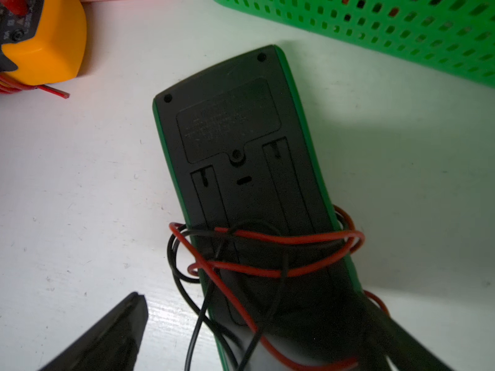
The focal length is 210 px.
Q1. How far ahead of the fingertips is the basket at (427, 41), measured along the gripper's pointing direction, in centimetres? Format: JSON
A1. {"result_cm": 7.3}

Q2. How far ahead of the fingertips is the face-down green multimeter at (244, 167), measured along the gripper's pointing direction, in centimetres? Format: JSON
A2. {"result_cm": 4.7}

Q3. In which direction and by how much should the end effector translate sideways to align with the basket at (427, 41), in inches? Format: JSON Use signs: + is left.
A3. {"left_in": -3.9}

